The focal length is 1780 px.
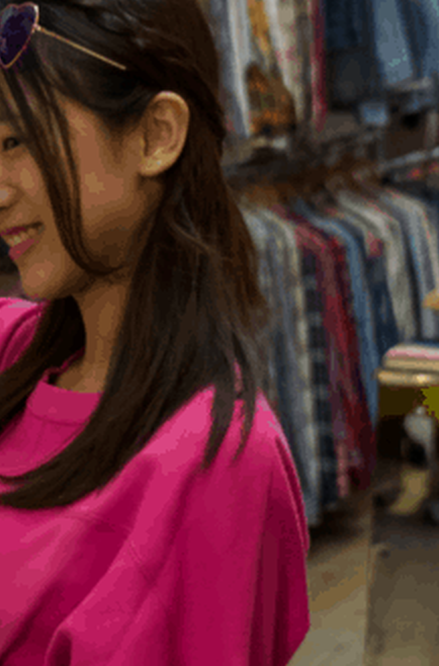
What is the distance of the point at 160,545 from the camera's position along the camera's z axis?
4.10ft

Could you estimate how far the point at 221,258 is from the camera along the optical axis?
1.38 meters

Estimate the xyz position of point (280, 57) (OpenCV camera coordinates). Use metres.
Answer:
(0.18, -0.80, 5.20)

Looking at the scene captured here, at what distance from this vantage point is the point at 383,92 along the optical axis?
577 cm

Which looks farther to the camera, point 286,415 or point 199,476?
point 286,415

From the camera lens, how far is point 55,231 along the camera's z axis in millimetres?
1347

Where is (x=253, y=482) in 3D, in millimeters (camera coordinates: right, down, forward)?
(25, 108, 1284)

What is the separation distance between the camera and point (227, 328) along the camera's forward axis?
138cm

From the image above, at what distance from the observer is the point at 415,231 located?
6.29 m

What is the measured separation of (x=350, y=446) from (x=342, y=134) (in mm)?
1356

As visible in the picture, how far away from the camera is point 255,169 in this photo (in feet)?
19.1

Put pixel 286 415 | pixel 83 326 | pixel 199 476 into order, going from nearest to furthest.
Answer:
pixel 199 476, pixel 83 326, pixel 286 415

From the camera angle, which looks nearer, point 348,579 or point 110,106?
point 110,106

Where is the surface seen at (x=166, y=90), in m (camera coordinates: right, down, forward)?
(-0.04, -0.18, 1.35)

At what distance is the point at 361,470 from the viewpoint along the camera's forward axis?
5807mm

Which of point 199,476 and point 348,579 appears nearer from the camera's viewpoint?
point 199,476

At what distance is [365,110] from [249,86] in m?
0.75

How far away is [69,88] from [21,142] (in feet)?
0.19

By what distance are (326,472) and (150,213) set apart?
163 inches

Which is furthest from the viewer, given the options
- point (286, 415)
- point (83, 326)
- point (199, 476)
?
point (286, 415)

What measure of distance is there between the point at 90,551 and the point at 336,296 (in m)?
4.35

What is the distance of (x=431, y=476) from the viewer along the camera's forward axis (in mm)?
3039

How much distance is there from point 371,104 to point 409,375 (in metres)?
2.83
